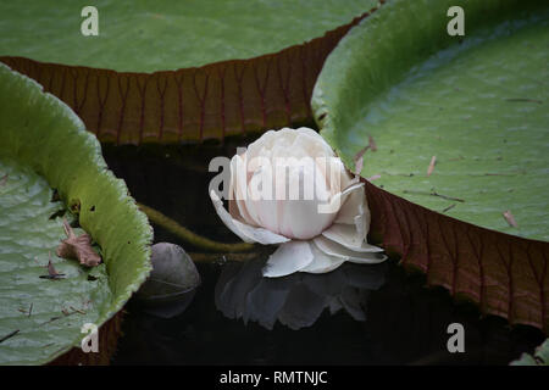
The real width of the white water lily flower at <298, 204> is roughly 0.24 m.
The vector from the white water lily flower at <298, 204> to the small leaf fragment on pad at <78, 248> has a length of 0.29 m.
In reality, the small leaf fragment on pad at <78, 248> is 0.04 m wide.
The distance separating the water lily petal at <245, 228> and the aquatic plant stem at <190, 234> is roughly 0.10 m.
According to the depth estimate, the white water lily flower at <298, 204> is 1.36 m from the camera.
